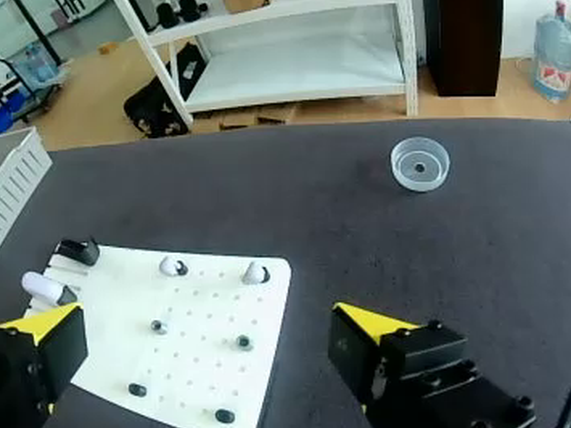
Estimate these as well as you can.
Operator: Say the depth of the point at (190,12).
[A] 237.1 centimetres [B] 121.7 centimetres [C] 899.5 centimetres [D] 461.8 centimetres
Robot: B
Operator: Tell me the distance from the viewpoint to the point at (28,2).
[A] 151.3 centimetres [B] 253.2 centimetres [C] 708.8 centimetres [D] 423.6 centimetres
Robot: B
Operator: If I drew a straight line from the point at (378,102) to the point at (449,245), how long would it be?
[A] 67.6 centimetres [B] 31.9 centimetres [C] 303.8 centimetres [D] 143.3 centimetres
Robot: D
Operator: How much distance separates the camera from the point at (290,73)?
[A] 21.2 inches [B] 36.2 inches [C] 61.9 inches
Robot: C
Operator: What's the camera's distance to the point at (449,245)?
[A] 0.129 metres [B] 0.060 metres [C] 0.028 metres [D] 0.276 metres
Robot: D
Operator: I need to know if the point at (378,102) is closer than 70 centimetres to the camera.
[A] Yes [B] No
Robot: B
